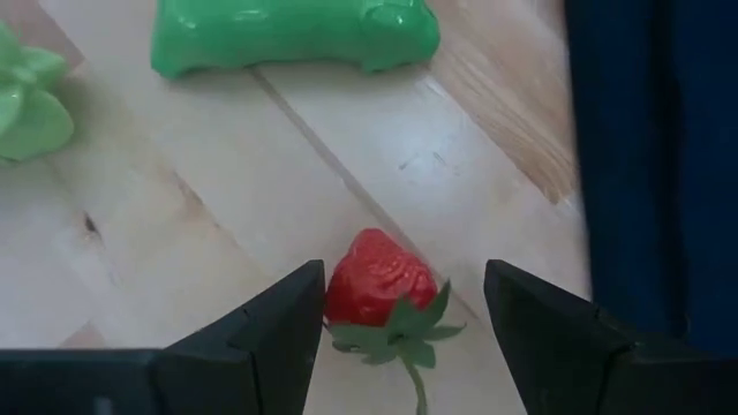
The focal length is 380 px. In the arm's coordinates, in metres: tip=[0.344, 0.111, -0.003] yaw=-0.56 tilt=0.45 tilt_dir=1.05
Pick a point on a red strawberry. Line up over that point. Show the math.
Red strawberry: pixel (377, 280)
Spot straight below the gripper: (406, 274)
Offset right in the picture ≈ -0.008 m
Offset up in the picture ≈ -0.002 m
Picture right, in the arm's axes = (cos(yaw), sin(yaw)) = (cos(-0.56), sin(-0.56)) = (0.847, -0.531)
Picture up, in the arm's axes = (-sin(yaw), cos(yaw)) = (0.531, 0.847)
Move = offset right * picture right + offset up * picture up = -0.008 * (0.847, -0.531) + (-0.002) * (0.531, 0.847) = (-0.008, 0.003) m
New position = tip + move = (0.344, 0.111) + (-0.008, 0.003) = (0.336, 0.114) m
Distance to move = sqrt((-0.008)^2 + 0.003^2) = 0.009 m
Lined up to begin with (within 0.02 m)? 0.009 < 0.02, so yes
